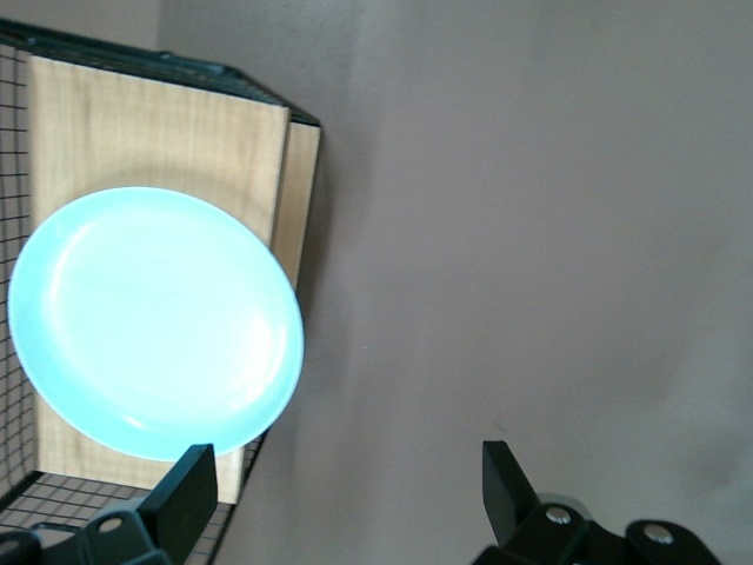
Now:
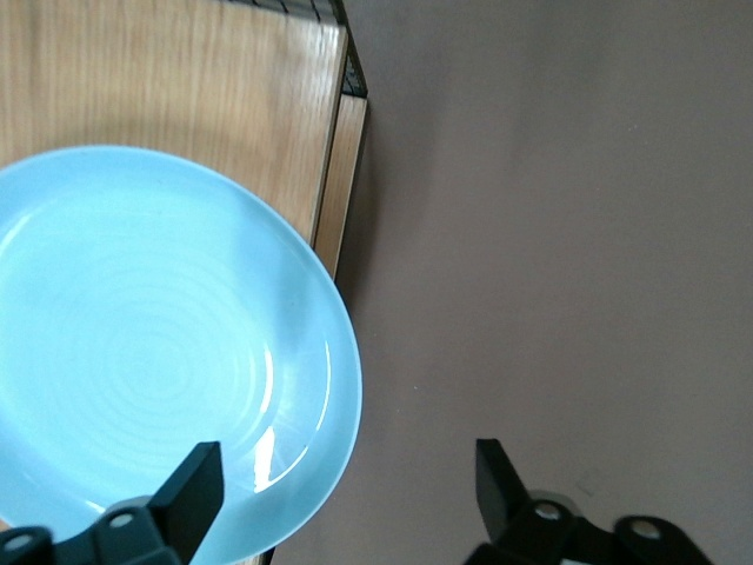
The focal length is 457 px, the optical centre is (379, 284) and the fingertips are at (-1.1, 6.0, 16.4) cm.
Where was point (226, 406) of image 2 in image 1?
[218, 353]
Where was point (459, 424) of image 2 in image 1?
[398, 376]
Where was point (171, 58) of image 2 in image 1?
[175, 127]
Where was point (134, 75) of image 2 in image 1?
[152, 138]
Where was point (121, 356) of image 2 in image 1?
[148, 318]
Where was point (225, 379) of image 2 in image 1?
[217, 335]
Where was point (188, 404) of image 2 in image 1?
[194, 351]
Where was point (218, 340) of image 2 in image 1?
[212, 309]
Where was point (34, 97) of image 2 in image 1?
[87, 151]
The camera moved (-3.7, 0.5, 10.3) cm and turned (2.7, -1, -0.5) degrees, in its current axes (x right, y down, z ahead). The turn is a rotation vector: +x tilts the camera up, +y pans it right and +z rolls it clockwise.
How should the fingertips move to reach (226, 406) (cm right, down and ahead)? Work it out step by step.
Same point in image 1: (218, 353)
Lens distortion: small
Corrected for the turn = (218, 353) rotated by (-2.7, 1, 0.5) degrees = (225, 373)
Shift in y = 373 - 406 = -33 px
Pixels from centre = 373 - 284 = 89 px
Depth = (focal length · move down - pixels from centre · move ahead) / shift = (457 · 0.5 - 89 · 10.3) / (-33) = (228.5 - 916.7) / (-33) = -688.2 / (-33) = 20.9 cm
Right of the camera = (x - centre x) · depth / focal length = (226 - 379) · 20.9 / 457 = -7.0 cm
Down from the camera = (y - centre y) · depth / focal length = (406 - 284) · 20.9 / 457 = 5.6 cm
Offset = (right, down, depth) - fingertips = (-7.0, 5.6, 20.9) - (-1.1, 6.0, 16.4) = (-5.9, -0.4, 4.5) cm
Between the fingers? no
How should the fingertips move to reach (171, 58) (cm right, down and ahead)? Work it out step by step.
Same point in image 1: (175, 127)
Lens distortion: small
Corrected for the turn = (175, 127) rotated by (-2.7, 1, 0.5) degrees = (189, 150)
Shift in y = 150 - 58 = 92 px
Pixels from centre = 150 - 284 = -134 px
Depth = (focal length · move down - pixels from centre · move ahead) / shift = (457 · 0.5 - (-134) · 10.3) / 92 = (228.5 - (-1380.2)) / 92 = 1608.7 / 92 = 17.5 cm
Right of the camera ≈ -8.1 cm
Down from the camera ≈ -8.8 cm
Offset = (right, down, depth) - fingertips = (-8.1, -8.8, 17.5) - (-1.1, 6.0, 16.4) = (-7.0, -14.8, 1.1) cm
Between the fingers? no
